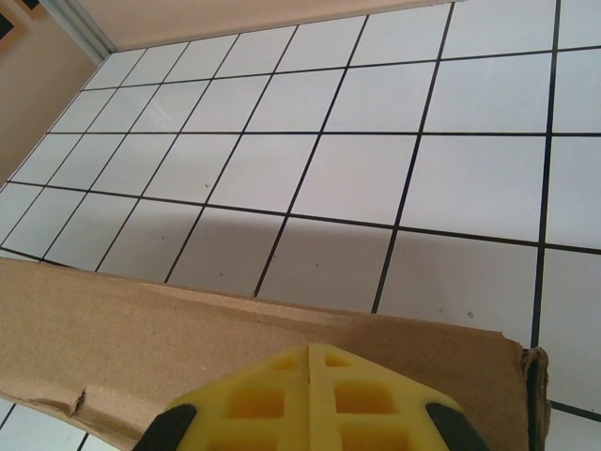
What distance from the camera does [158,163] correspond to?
455mm

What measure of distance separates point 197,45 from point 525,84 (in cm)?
47.2

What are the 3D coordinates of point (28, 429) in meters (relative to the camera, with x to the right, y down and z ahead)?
(-0.234, 0.173, 0.317)

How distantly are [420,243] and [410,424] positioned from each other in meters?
0.236

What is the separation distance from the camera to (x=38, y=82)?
2.113 ft

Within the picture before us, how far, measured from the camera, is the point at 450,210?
28.7 cm

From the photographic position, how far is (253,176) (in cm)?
38.4

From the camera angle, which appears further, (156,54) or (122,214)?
(156,54)

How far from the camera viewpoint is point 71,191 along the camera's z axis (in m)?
0.492

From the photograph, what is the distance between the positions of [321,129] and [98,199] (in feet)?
0.959

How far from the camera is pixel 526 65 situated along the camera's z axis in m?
0.333

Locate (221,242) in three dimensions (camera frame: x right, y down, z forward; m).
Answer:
(-0.075, 0.013, 0.352)

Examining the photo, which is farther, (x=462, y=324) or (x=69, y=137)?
(x=69, y=137)

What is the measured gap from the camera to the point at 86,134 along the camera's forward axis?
0.558 metres

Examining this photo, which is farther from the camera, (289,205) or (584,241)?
(289,205)

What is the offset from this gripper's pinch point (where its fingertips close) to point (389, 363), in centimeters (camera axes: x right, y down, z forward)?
(2.0, -0.1, 0.1)

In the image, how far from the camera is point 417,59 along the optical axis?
1.271ft

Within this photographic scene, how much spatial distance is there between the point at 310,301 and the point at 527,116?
235 millimetres

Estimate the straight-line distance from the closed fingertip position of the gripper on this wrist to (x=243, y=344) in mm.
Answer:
26

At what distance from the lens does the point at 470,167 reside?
0.300 meters

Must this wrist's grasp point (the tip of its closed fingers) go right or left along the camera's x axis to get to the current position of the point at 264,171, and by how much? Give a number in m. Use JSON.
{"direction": "left", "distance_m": 0.039}

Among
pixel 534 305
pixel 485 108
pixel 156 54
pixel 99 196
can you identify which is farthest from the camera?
pixel 156 54

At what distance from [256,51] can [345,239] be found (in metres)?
0.340

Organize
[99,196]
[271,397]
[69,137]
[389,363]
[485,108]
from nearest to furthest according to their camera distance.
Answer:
[271,397]
[389,363]
[485,108]
[99,196]
[69,137]

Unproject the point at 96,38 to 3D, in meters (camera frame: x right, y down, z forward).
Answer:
(-0.393, -0.367, 0.708)

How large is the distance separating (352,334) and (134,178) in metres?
0.426

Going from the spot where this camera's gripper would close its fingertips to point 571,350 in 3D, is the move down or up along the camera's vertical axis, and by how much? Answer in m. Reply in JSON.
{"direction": "down", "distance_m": 0.036}
